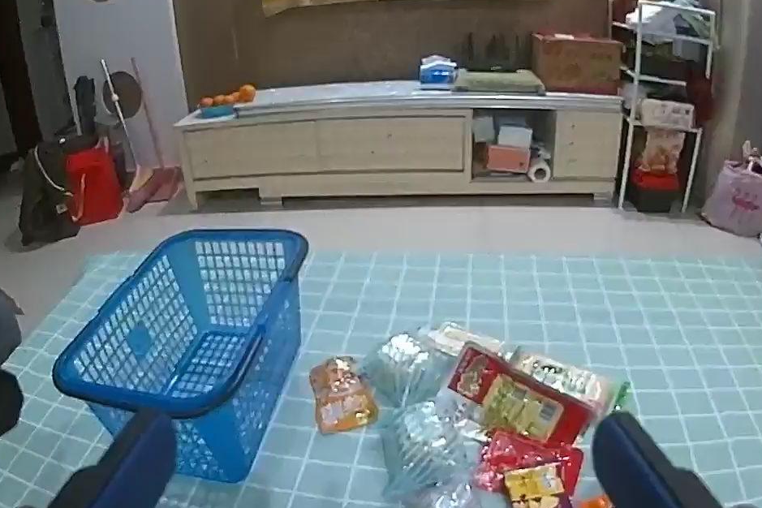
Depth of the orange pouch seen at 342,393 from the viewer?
47.7 cm.

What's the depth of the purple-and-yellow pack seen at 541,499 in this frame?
35.4 cm.

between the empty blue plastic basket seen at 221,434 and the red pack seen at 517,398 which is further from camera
The red pack.

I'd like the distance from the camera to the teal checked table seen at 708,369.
47.0 cm.

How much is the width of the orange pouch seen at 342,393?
5.8 cm.

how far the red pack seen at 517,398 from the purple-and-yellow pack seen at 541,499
10.3 cm.

